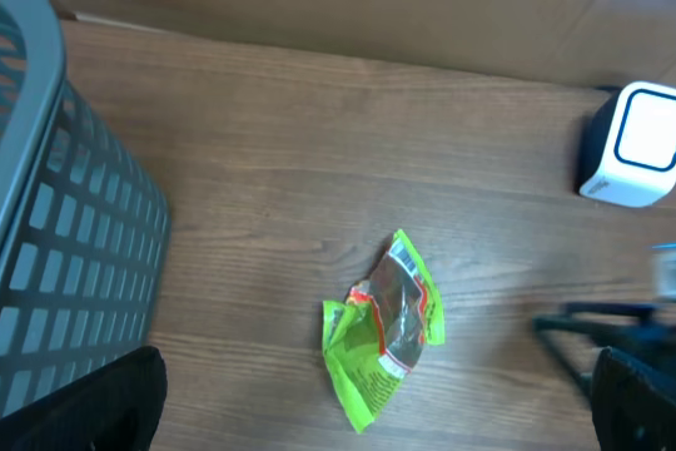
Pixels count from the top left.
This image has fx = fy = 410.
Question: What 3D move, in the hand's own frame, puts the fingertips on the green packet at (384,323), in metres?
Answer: right 0.011 metres; down 0.192 metres; forward 0.250 metres

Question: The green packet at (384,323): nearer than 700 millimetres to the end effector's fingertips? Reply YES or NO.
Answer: YES

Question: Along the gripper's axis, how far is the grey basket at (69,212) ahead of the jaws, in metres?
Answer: about 0.180 metres

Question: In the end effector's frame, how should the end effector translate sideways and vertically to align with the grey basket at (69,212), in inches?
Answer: left 8.2 inches; down 1.6 inches

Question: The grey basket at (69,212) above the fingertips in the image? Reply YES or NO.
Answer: YES

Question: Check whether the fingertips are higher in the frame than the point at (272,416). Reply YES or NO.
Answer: YES

